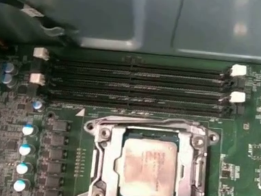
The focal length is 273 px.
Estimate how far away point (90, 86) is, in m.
0.21
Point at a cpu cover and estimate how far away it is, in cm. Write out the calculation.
Pixel: (150, 128)
Opposite edges: (92, 162), (204, 176)
Size in the image = sqrt((204 - 92)^2 + (176 - 162)^2) = 113 px
Physical size: about 8.3 cm
Depth = focal length * physical size / size in the image = 273 * 8.3 / 113 = 20.1 cm
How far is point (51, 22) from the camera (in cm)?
19.3
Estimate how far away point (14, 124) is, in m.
0.21
